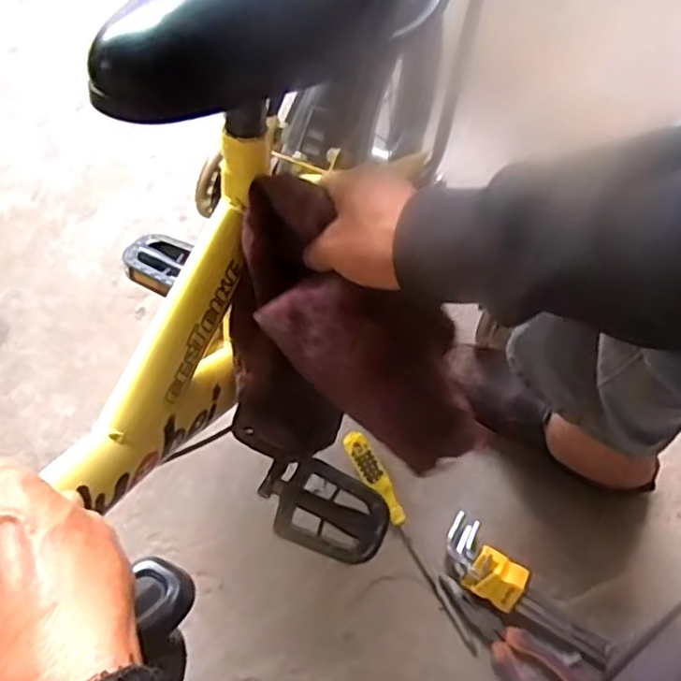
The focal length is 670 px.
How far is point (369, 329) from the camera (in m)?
0.404
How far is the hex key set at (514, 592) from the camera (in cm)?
68.7
